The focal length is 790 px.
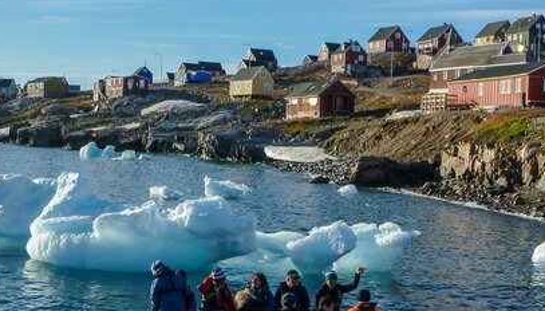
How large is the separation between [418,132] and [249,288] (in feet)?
176

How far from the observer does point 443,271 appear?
27.6 meters

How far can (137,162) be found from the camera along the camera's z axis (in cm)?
7828

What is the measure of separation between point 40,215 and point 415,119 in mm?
49869

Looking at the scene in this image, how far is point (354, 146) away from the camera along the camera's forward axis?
74.5 m

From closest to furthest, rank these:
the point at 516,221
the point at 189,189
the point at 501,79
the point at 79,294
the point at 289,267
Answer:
the point at 79,294
the point at 289,267
the point at 516,221
the point at 189,189
the point at 501,79

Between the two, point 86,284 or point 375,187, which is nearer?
point 86,284

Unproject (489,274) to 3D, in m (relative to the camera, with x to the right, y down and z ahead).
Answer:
(7.47, 4.08, 27.21)

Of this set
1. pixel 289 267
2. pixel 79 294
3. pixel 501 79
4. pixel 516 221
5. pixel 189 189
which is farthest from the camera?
pixel 501 79

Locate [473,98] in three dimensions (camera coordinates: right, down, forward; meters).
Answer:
(19.59, -5.55, 76.75)

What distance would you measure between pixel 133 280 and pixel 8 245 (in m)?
7.71

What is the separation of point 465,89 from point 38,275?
60.4 metres

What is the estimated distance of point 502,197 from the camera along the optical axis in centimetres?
4682

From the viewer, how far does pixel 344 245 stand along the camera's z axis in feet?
81.0

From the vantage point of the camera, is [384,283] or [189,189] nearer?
[384,283]

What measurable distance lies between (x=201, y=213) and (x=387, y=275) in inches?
272

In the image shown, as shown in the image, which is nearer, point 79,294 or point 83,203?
point 79,294

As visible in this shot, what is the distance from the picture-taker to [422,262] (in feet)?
95.8

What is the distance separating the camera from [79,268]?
25.3 m

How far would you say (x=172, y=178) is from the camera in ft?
203

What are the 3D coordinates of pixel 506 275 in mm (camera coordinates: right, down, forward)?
(7989, 4085, 26932)

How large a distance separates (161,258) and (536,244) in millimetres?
16563

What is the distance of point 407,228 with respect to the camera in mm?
37213
